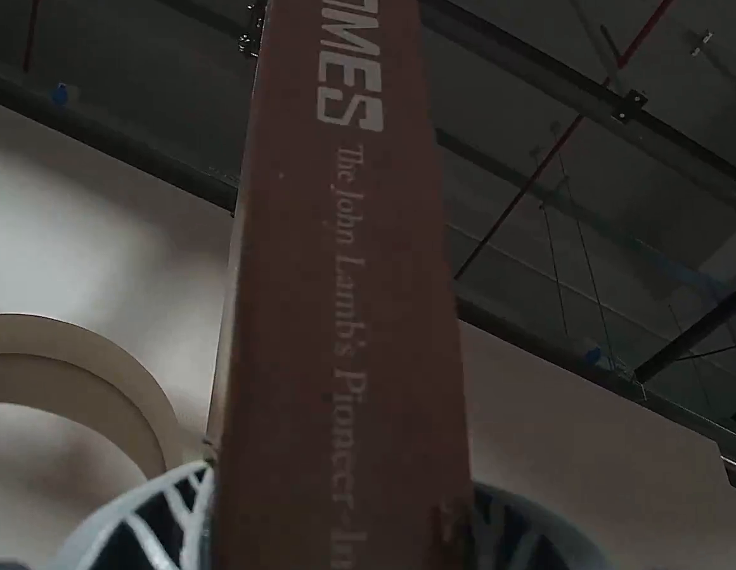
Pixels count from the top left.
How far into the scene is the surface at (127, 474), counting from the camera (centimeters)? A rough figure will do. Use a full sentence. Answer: In this image, the depth of the surface at (127, 474) is roughly 163 centimeters.
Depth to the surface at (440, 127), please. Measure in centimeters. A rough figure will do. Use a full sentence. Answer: The surface at (440, 127) appears at a camera distance of 397 centimeters.
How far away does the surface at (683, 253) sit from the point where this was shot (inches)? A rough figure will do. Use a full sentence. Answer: The surface at (683, 253) sits 169 inches from the camera.
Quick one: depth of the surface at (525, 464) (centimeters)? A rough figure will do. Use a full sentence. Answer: The surface at (525, 464) has a depth from the camera of 208 centimeters.
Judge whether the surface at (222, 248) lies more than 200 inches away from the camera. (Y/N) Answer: N
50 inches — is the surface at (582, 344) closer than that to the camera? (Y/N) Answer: N
